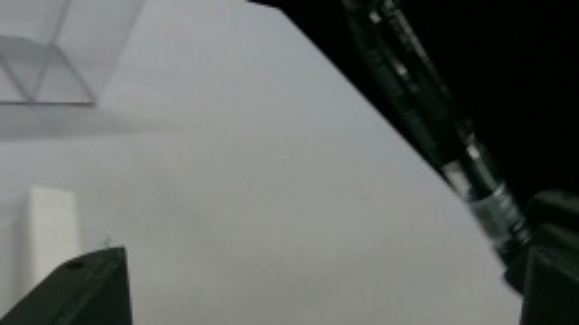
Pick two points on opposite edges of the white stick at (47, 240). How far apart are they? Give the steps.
True span ≈ 2.1 cm
Edge pixels: (21, 239), (80, 242)
Span in the image = √((80 − 21)² + (242 − 239)²) = 59 px
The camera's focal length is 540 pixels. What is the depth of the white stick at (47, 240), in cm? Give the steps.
Distance from the camera = focal length × true span ÷ span in the image = 540 × 2.1 ÷ 59 = 19.2 cm
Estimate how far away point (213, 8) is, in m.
0.518
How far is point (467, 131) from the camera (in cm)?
14.1
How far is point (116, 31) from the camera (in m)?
0.276
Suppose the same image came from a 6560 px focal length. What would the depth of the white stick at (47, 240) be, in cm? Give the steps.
Distance from the camera = focal length × true span ÷ span in the image = 6560 × 2.1 ÷ 59 = 233.5 cm
